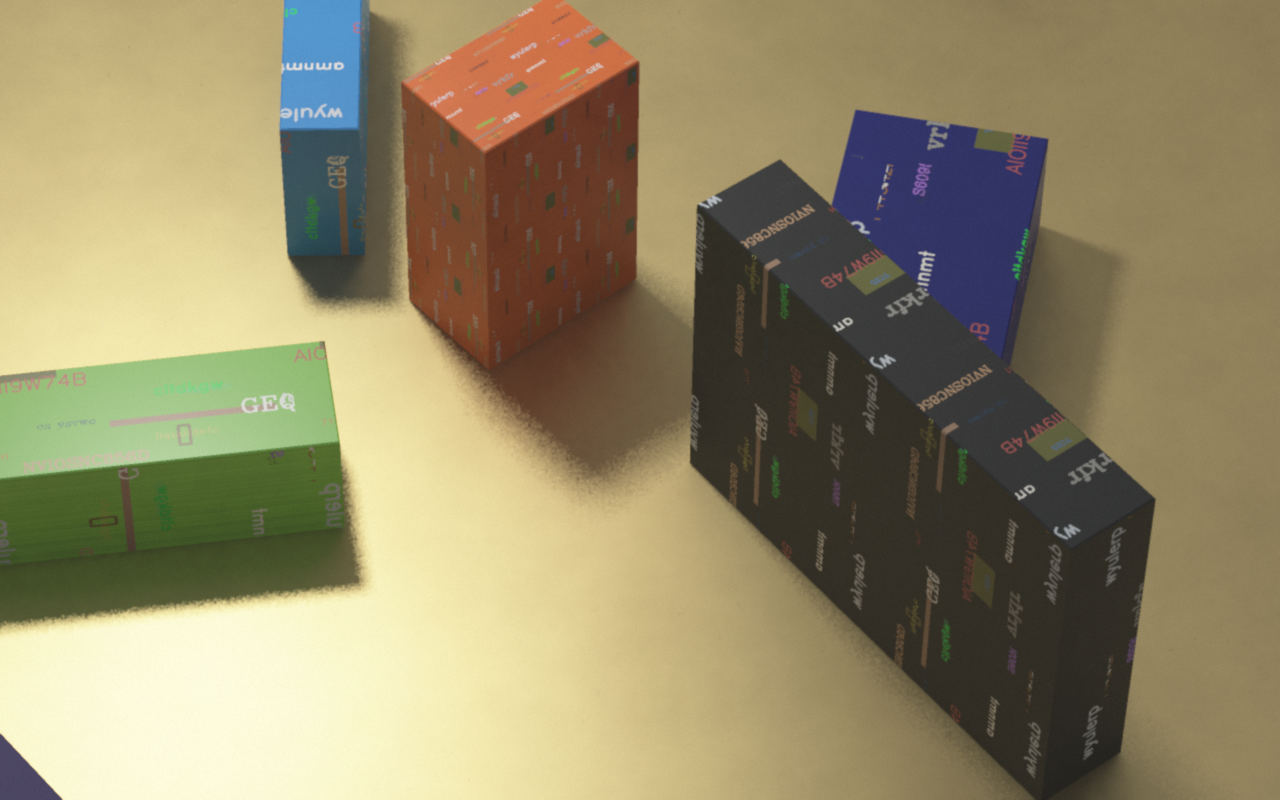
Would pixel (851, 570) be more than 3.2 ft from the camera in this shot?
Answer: Yes.
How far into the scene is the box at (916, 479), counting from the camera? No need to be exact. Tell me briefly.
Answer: I'd estimate 7 ft.
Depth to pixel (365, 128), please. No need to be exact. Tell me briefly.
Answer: Depth: 8 ft.
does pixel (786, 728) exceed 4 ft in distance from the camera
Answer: Yes.
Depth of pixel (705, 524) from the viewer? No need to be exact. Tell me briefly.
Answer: About 8 ft.
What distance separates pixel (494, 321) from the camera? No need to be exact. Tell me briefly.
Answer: Close to 8 ft.
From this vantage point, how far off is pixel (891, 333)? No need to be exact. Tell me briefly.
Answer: Close to 7 ft.
